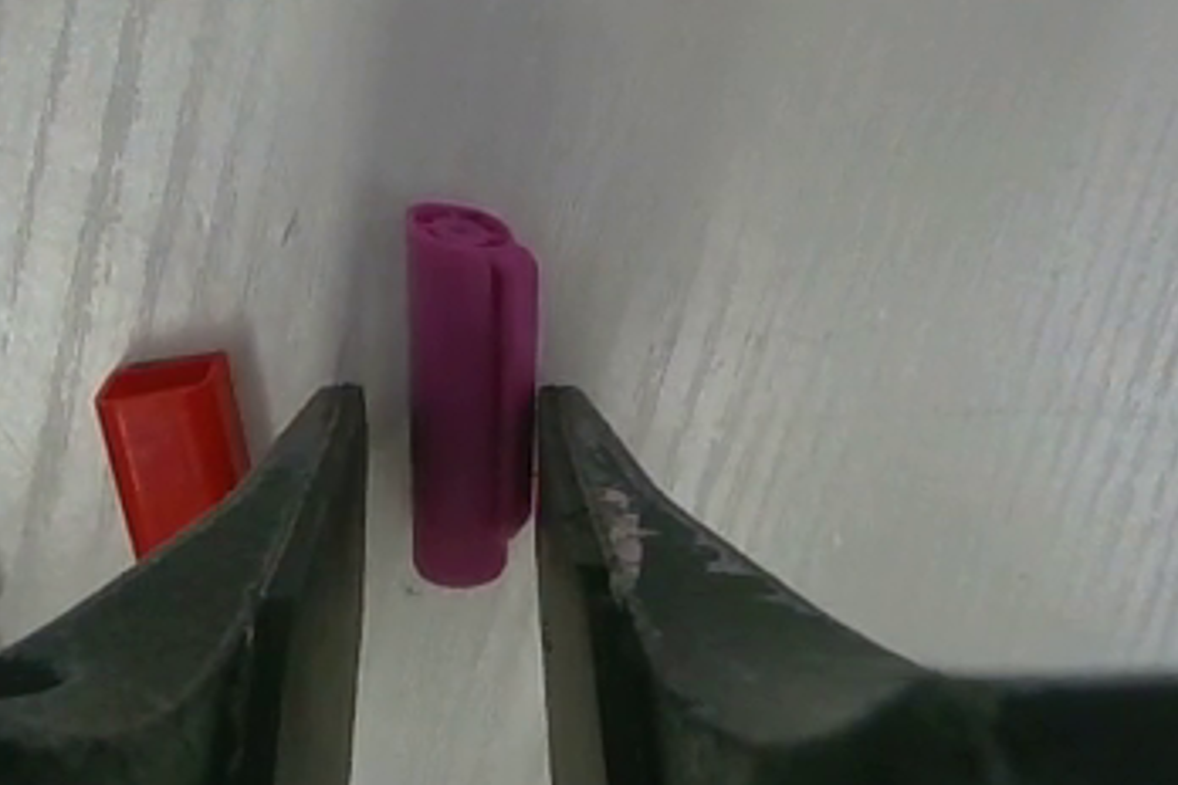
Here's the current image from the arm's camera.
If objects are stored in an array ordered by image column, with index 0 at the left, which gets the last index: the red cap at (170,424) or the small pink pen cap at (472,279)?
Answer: the small pink pen cap
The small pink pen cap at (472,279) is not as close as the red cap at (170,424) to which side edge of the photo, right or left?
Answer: left
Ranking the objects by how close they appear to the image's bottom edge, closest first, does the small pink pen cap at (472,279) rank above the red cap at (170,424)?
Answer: no
